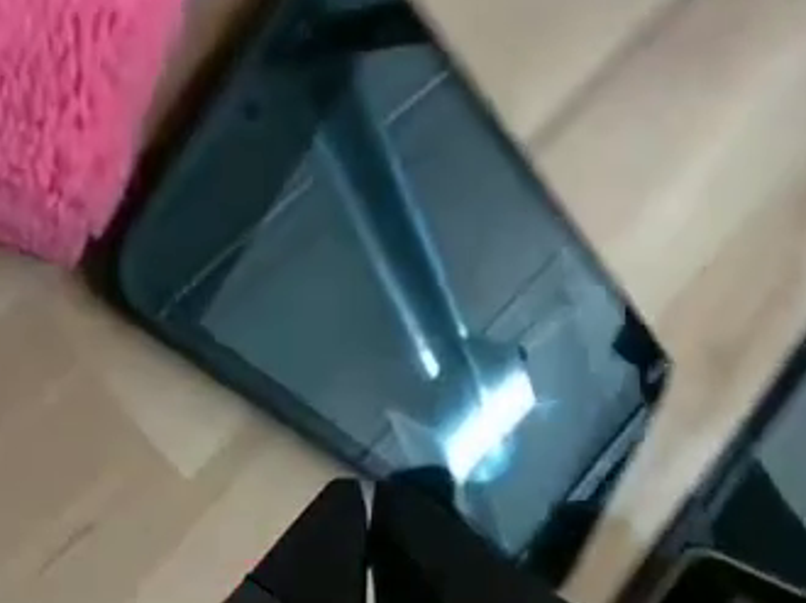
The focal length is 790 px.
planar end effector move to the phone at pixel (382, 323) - right 1cm; up 1cm
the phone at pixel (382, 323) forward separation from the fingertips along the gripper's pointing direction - 7cm
